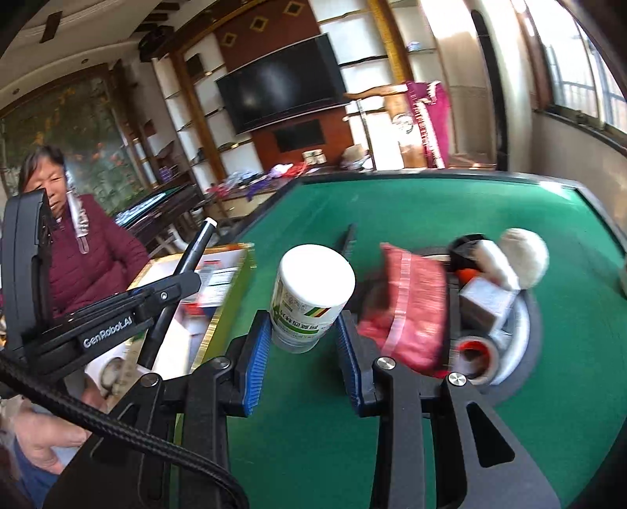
Depth to the white medicine bottle at (310, 298), please. Use a full sentence.
Answer: The distance between the lens and the white medicine bottle at (310, 298) is 3.5 in.
Of the marker at (188, 255) and the spot at pixel (287, 118), which one is farther from the camera? Use a full sentence.
Answer: Of the spot at pixel (287, 118) and the marker at (188, 255), the camera is farther from the spot at pixel (287, 118).
Find the distance between the red packet at (408, 309) and the camera. Use a full sentence.
Answer: In this image, the depth of the red packet at (408, 309) is roughly 7.5 in.
depth from camera for the green table at (412, 212)
Use a full sentence.
Answer: As far as I can tell, the green table at (412, 212) is 15.8 in from the camera.
